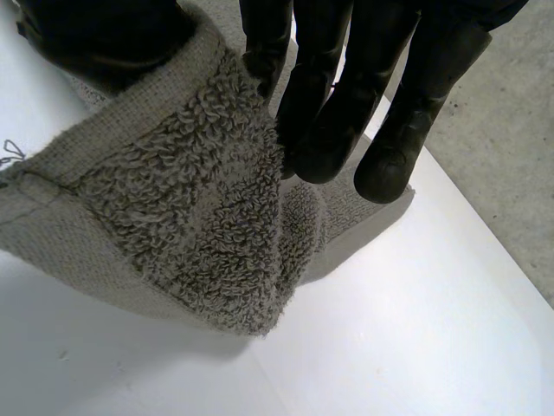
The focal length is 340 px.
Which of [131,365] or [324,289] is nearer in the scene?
[131,365]

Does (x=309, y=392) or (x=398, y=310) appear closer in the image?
(x=309, y=392)

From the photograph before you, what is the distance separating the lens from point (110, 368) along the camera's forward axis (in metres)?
0.124

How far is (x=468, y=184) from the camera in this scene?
57.9cm

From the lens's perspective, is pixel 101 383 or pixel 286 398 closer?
pixel 101 383

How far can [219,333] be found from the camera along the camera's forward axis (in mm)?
156

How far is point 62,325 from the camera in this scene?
12.2 cm

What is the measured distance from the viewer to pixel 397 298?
0.263 metres

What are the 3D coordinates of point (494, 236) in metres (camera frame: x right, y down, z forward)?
(0.373, 0.052, 0.571)

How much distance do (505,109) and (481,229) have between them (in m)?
0.190

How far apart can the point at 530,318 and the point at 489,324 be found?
15.3 cm

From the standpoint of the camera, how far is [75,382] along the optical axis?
116mm

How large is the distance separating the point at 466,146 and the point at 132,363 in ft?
1.973

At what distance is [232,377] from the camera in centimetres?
14.9

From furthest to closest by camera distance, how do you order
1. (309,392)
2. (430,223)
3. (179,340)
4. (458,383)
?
(430,223) → (458,383) → (309,392) → (179,340)

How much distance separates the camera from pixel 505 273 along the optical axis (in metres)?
0.483

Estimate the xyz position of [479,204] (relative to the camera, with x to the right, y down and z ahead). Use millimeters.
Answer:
(349, -2, 576)

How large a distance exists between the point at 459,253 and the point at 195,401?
36.7cm

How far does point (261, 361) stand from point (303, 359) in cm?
2.7

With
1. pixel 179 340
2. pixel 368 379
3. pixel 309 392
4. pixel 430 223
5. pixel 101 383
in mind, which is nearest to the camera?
pixel 101 383

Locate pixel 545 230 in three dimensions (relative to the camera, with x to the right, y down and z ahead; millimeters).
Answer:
(425, 39, 528)

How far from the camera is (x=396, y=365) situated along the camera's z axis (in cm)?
21.9
